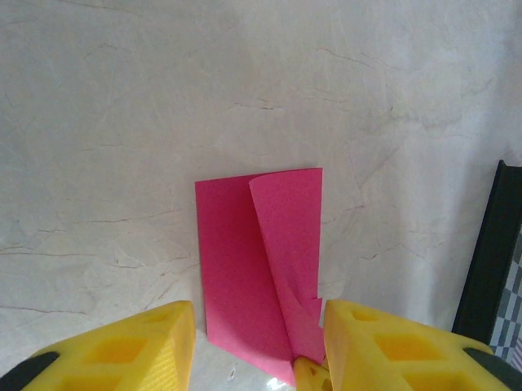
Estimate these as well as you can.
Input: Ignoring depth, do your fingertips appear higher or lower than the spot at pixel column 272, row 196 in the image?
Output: lower
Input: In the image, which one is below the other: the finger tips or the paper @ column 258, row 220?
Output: the finger tips
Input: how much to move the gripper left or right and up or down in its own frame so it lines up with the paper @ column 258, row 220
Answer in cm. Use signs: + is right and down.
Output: [0.1, 2.8]
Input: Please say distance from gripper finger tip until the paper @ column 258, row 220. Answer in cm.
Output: 10.7
